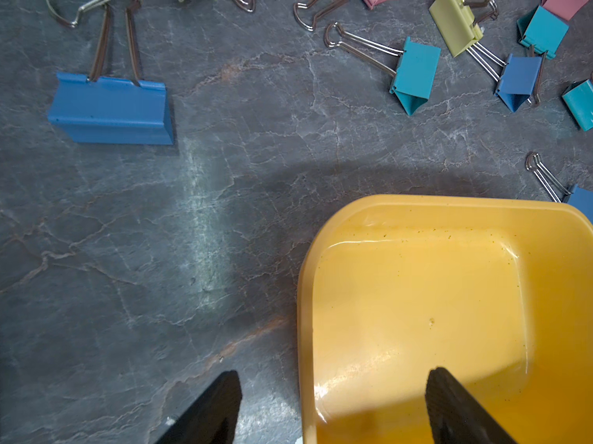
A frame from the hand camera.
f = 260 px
The displacement from the fingertips to the teal clip at (541, 26) in the end-effector frame is 22.9 centimeters right, 14.7 centimeters up and 29.2 centimeters forward.
The displacement from the fingertips to the light blue clip at (580, 96) in the end-effector frame is 28.5 centimeters right, 8.2 centimeters up and 27.4 centimeters forward.
